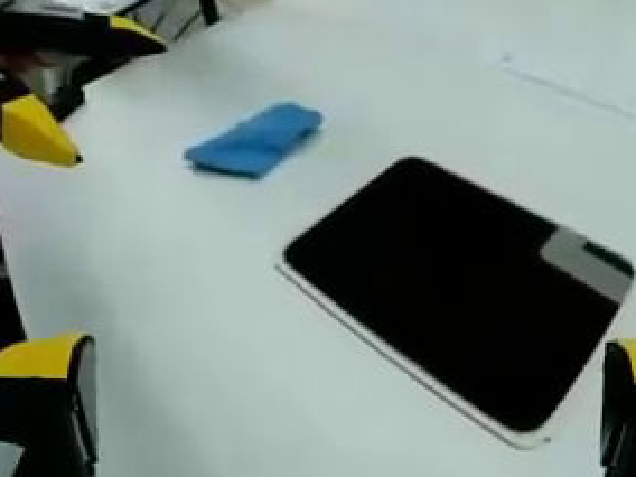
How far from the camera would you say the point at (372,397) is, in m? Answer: 0.276 meters.
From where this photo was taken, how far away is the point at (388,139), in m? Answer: 0.448 meters.
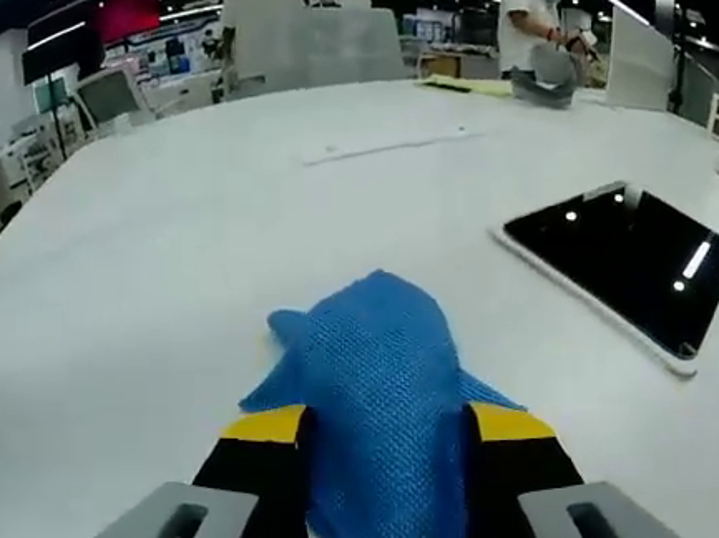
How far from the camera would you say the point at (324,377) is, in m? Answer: 0.115 meters.
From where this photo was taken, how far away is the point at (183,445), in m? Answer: 0.121 meters.
